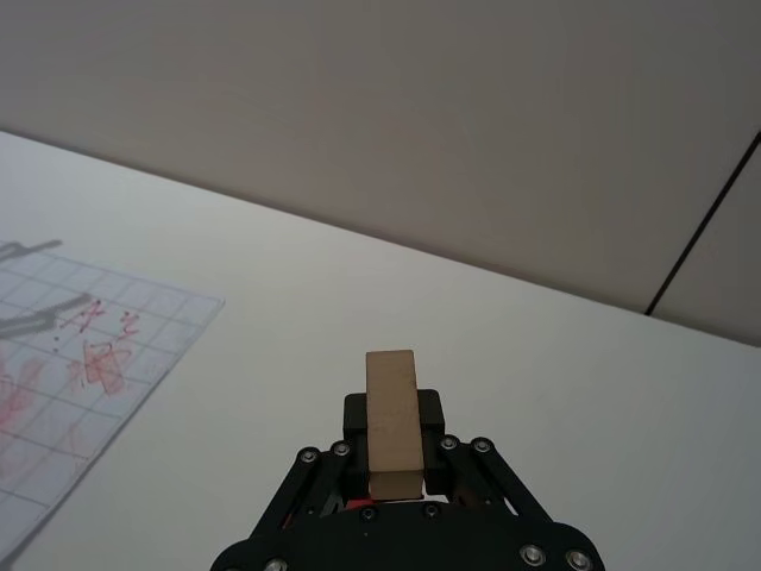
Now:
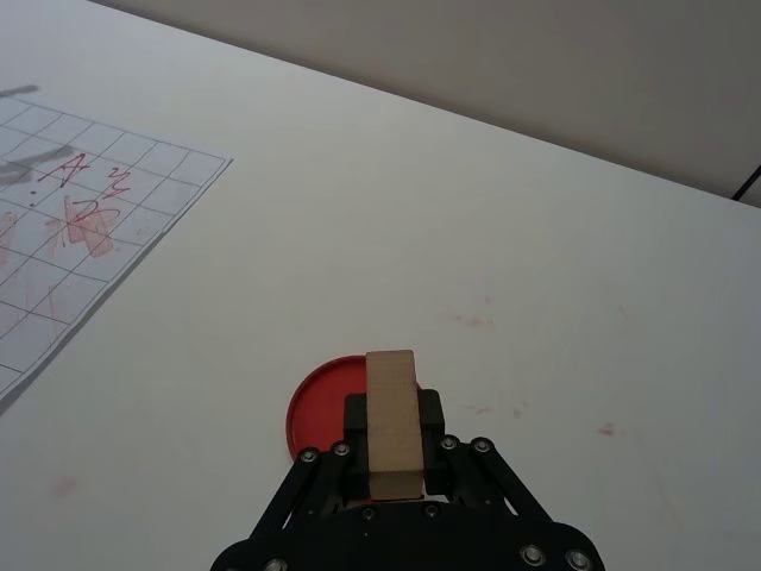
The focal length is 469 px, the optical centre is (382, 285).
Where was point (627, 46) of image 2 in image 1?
[542, 201]
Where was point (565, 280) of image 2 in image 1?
[507, 395]
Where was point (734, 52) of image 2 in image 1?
[621, 207]
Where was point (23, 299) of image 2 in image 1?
[47, 437]
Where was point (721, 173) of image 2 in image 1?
[633, 291]
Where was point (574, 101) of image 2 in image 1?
[508, 239]
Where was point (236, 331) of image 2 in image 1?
[231, 457]
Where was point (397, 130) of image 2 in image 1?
[364, 268]
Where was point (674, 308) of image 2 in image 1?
[599, 415]
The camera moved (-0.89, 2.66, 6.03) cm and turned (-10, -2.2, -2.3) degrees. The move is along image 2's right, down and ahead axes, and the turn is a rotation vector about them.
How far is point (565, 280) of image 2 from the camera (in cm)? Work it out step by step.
Same point in image 1: (507, 395)
Lens distortion: small
Without the rotation = (507, 395) rotated by (10, 2.2, 2.3) degrees = (520, 317)
Parallax in x = 520 − 565 = -45 px
Pixels from centre = 520 − 382 = 138 px
Depth = (focal length × move right − pixels from centre × move ahead) / parallax = (469 × (-0.89) − 138 × 6.03) / (-45) = (-417.41 − 832.14) / (-45) = -1249.55 / (-45) = 27.8 cm
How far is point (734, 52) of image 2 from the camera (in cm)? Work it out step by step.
Same point in image 1: (621, 207)
Lens distortion: small
Without the rotation = (621, 207) rotated by (10, 2.2, 2.3) degrees = (660, 128)
Parallax in y = 128 − 52 = 76 px
Pixels from centre = 128 − 285 = -157 px
Depth = (focal length × move down − pixels from centre × move ahead) / parallax = (469 × 2.66 − (-157) × 6.03) / 76 = (1247.54 − (-946.71)) / 76 = 2194.25 / 76 = 28.9 cm
